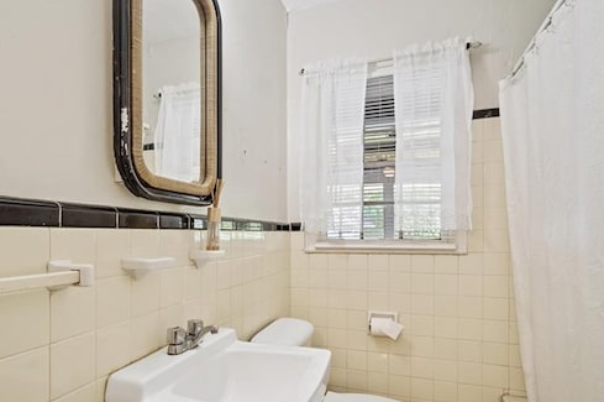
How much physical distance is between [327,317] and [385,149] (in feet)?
3.31

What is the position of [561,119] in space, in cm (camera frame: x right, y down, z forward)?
(83, -26, 130)

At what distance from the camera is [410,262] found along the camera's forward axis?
204cm

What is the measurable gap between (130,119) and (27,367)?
22.9 inches

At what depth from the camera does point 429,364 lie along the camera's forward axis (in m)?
1.98

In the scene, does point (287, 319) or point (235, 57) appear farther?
point (287, 319)

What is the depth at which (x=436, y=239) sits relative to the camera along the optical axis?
2020mm

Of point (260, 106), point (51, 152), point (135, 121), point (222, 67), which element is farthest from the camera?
point (260, 106)

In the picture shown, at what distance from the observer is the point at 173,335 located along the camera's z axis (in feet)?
3.19

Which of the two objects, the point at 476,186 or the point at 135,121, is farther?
the point at 476,186

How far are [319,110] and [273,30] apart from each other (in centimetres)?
51

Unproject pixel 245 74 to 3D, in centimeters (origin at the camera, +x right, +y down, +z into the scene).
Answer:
(-27, -57, 171)

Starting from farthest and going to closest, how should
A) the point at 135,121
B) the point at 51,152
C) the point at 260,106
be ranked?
the point at 260,106 > the point at 135,121 > the point at 51,152

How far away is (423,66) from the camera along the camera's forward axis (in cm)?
205

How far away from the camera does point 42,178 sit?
684 millimetres

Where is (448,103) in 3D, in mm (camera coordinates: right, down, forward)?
(735, -490, 1986)

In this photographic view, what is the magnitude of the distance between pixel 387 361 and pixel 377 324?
0.23 meters

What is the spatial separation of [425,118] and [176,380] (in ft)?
5.66

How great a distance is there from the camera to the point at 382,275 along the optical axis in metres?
2.06

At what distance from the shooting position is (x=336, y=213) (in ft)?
6.91

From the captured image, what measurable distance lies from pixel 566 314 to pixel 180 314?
3.97ft

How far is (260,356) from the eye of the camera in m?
1.13

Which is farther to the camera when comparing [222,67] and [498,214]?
[498,214]
